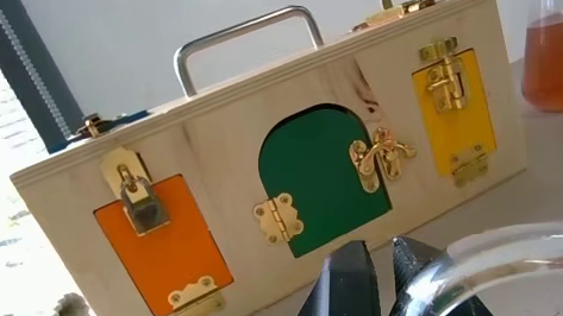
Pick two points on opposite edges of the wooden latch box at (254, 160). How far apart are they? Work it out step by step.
Real size ~ 29.8 cm
Edge pixels: (63, 261), (500, 31)
Size in pixels = sqrt((500 - 63)**2 + (261 - 31)**2) = 494 px
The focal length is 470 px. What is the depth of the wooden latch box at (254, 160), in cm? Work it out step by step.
Depth = focal length * real size / size in pixels = 470 * 29.8 / 494 = 28.4 cm
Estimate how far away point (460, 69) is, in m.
0.303
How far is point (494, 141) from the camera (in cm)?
33.0
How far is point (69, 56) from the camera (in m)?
0.583
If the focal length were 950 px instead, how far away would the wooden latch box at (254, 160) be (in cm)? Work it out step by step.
Depth = focal length * real size / size in pixels = 950 * 29.8 / 494 = 57.3 cm
